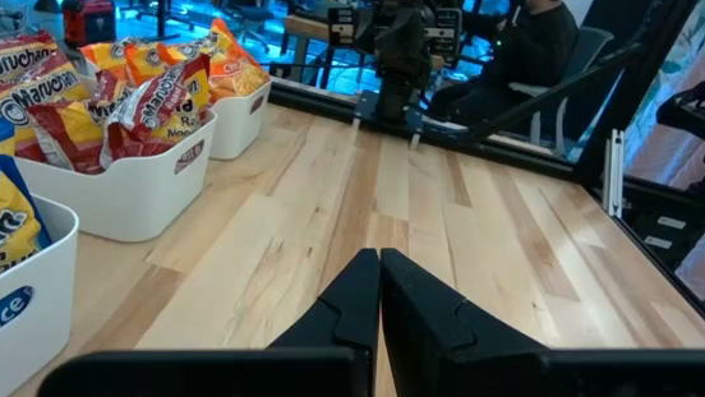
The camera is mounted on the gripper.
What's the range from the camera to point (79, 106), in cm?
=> 31 centimetres, roughly.
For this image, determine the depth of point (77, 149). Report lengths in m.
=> The camera is 0.31 metres from point (77, 149).
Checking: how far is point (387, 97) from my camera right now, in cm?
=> I'd say 75 centimetres.
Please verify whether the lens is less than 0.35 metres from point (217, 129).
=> No
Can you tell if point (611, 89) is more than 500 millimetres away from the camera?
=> Yes
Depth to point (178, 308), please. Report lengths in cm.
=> Close to 30 centimetres.
